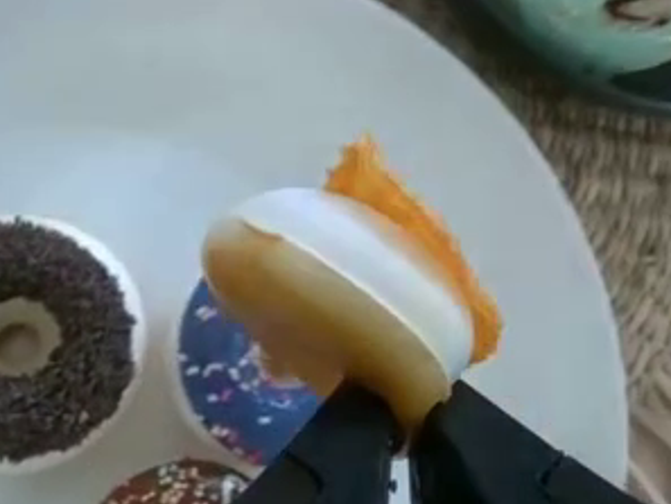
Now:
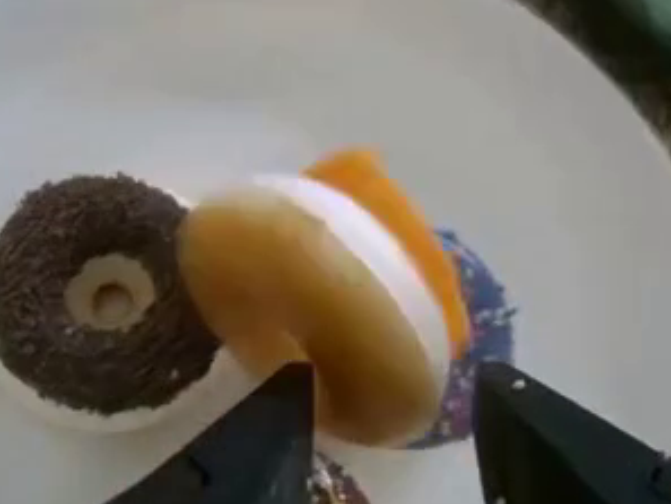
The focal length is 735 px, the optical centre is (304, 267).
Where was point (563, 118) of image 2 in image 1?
[446, 124]
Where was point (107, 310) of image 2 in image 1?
[11, 351]
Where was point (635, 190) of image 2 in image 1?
[515, 191]
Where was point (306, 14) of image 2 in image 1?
[191, 32]
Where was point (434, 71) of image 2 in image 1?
[322, 82]
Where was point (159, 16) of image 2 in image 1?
[39, 43]
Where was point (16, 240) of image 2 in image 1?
out of view
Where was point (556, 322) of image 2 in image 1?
hidden
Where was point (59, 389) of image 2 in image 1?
out of view
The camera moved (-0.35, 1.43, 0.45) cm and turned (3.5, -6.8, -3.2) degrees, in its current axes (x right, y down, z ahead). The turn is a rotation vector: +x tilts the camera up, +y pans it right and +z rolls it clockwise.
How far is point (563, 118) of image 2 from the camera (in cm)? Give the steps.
In image 1: (446, 124)
Lens distortion: small
Without the rotation = (446, 124) rotated by (-3.5, 6.8, 3.2) degrees = (544, 177)
Shift in y = 177 − 118 = 59 px
Pixels from centre = 177 − 267 = -90 px
Depth = (focal length × move down − pixels from centre × move ahead) ÷ shift = (735 × 1.43 − (-90) × 0.45) ÷ 59 = (1051.05 − (-40.5)) ÷ 59 = 1091.55 ÷ 59 = 18.5 cm
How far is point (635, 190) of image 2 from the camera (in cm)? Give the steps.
In image 1: (515, 191)
Lens distortion: small
Without the rotation = (515, 191) rotated by (-3.5, 6.8, 3.2) degrees = (615, 249)
Shift in y = 249 − 190 = 59 px
Pixels from centre = 249 − 267 = -18 px
Depth = (focal length × move down − pixels from centre × move ahead) ÷ shift = (735 × 1.43 − (-18) × 0.45) ÷ 59 = (1051.05 − (-8.1)) ÷ 59 = 1059.15 ÷ 59 = 18.0 cm
